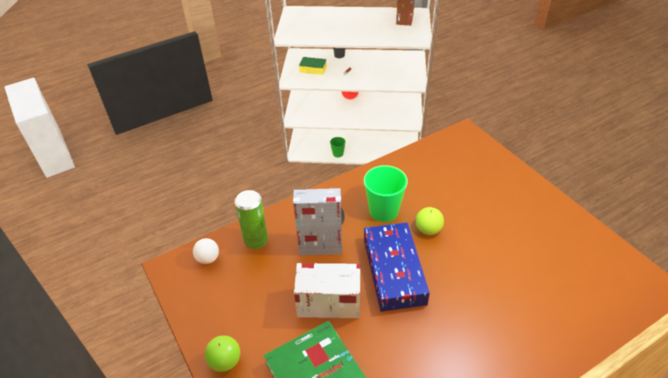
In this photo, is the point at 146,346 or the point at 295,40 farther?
the point at 295,40

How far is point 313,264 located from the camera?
1.042 meters

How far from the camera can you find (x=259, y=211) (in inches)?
43.47

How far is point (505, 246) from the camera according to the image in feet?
3.823

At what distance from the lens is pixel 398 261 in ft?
3.583

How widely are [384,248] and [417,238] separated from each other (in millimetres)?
107

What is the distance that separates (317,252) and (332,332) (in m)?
0.205

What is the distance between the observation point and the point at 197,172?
101.62 inches

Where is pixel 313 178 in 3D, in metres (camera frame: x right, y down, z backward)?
(-0.096, -0.049, -2.530)

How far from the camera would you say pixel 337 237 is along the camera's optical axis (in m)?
1.122

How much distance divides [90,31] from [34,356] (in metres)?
3.238

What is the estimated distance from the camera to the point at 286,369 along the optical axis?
3.119 ft

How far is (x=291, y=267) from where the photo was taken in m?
1.141

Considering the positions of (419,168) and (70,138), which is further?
(70,138)

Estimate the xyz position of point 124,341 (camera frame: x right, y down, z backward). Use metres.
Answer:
(-0.753, 0.546, -1.967)

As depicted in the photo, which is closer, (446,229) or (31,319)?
(31,319)

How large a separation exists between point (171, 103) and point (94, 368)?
6.020 ft
